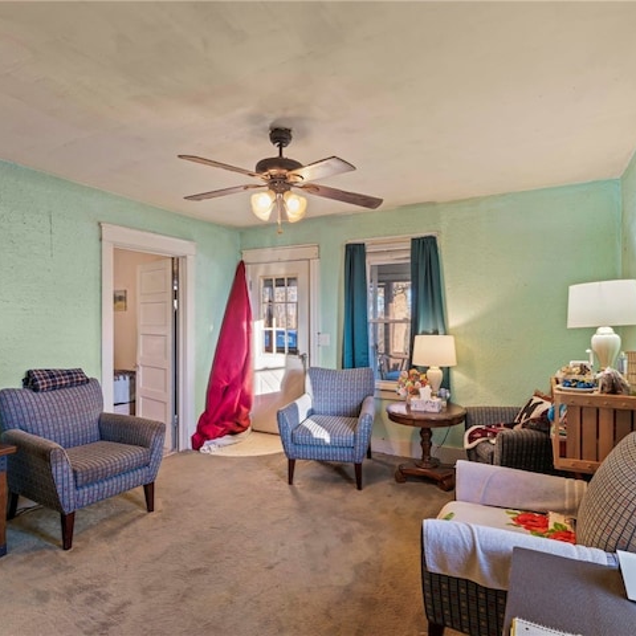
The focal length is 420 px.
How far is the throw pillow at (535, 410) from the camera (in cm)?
285.6
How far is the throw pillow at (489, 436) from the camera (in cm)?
292.8
